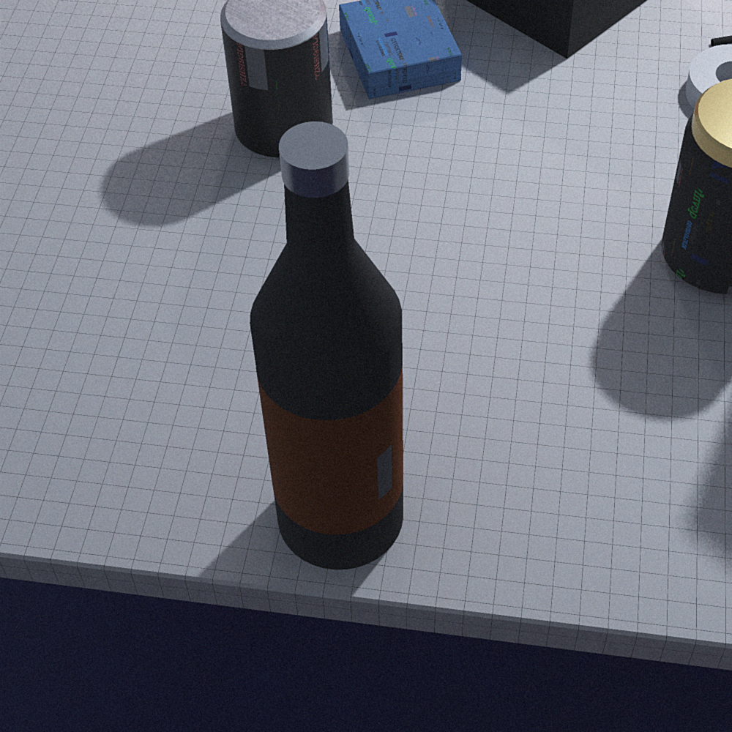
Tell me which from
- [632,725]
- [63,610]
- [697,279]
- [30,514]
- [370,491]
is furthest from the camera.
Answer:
[63,610]

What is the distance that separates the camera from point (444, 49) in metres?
1.060

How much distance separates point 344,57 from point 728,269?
0.364 metres

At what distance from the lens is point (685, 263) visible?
3.038 feet

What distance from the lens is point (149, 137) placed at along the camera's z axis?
41.20 inches

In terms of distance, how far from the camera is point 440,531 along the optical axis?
829 mm

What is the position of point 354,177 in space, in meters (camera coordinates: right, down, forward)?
(-0.008, -0.138, 1.015)

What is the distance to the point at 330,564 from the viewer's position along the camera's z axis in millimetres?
811

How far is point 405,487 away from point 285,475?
0.117 metres

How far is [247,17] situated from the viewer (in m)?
0.958

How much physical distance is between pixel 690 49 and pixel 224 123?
0.371m

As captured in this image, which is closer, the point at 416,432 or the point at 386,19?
the point at 416,432

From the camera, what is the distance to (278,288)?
0.658 meters

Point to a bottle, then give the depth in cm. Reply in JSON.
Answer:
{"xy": [329, 367], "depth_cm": 66.6}

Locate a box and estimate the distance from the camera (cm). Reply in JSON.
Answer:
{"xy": [399, 45], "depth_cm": 106.4}

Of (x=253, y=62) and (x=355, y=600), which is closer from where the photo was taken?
(x=355, y=600)

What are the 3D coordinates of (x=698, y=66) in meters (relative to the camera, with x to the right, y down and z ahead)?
(0.252, -0.227, 1.052)

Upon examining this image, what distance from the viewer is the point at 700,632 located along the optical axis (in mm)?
784

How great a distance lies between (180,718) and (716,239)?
1037 mm
